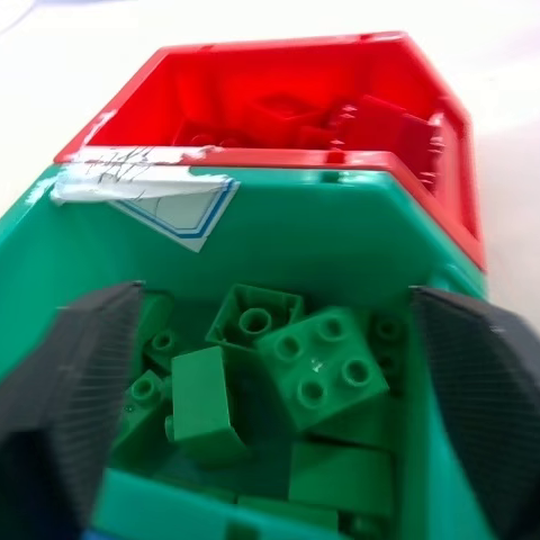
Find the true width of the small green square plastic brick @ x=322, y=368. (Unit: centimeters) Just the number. 3.4
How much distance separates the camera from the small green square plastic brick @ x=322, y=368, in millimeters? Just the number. 150
